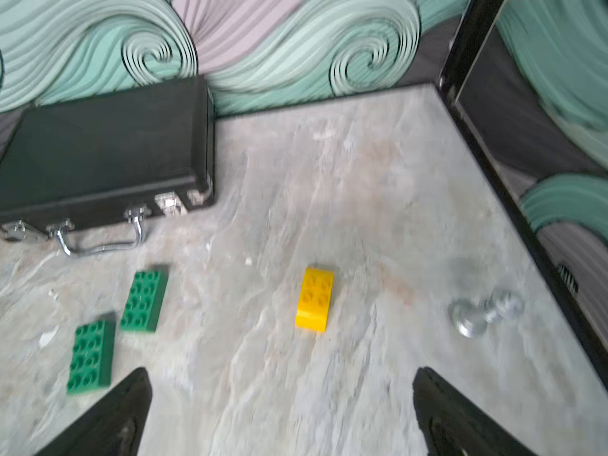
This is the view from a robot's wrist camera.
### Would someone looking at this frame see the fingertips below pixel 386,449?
No

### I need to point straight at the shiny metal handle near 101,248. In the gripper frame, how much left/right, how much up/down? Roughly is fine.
24 cm left, 9 cm down

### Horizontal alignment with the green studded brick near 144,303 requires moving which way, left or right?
Left

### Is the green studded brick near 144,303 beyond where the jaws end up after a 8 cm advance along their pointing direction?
Yes

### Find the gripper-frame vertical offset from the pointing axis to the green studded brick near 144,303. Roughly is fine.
11 cm down

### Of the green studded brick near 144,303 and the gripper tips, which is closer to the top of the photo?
The green studded brick near 144,303

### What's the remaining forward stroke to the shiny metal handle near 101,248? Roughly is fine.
24 cm

